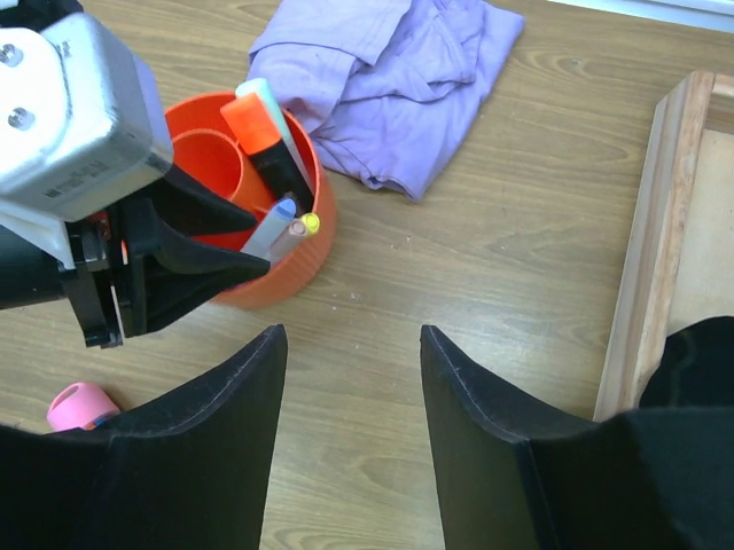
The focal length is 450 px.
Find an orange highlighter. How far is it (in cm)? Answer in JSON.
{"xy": [248, 119], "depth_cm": 27.8}
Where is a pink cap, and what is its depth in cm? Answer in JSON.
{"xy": [83, 403], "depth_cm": 35.0}
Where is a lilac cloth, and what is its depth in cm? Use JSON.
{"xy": [385, 80], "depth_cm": 37.6}
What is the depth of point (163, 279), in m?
0.219
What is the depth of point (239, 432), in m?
0.097
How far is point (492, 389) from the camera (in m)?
0.091
